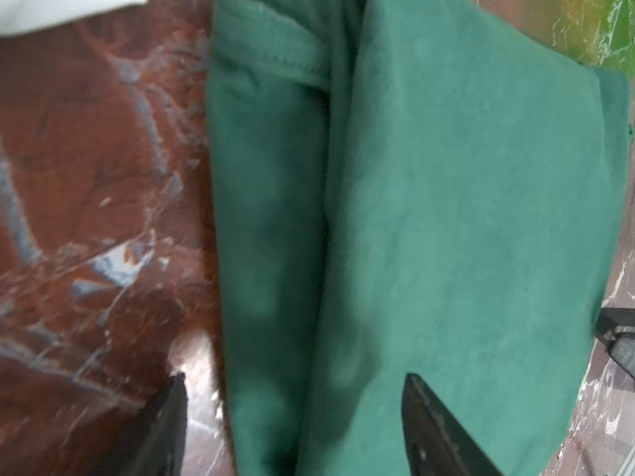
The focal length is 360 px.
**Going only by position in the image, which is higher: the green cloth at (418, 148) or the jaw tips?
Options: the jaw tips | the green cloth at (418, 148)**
the green cloth at (418, 148)

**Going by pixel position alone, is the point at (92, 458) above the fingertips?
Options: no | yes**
no

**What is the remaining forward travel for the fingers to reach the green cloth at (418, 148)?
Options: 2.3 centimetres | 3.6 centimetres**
3.6 centimetres

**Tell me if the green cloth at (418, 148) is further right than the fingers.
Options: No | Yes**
Yes

